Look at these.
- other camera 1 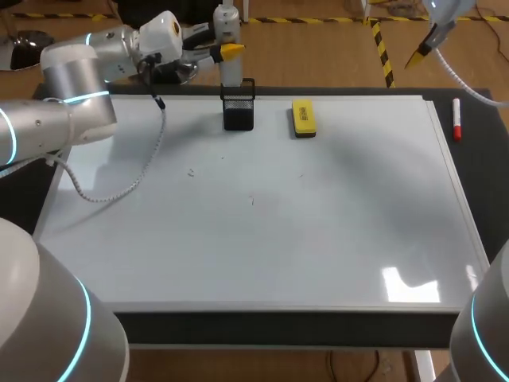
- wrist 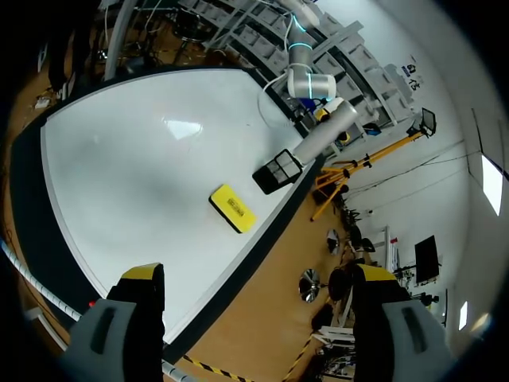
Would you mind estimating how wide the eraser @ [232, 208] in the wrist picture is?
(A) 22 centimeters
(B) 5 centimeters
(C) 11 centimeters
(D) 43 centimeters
B
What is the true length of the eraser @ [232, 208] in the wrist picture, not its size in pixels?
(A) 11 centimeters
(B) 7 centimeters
A
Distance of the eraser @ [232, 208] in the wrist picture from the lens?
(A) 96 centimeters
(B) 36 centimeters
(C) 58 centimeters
B
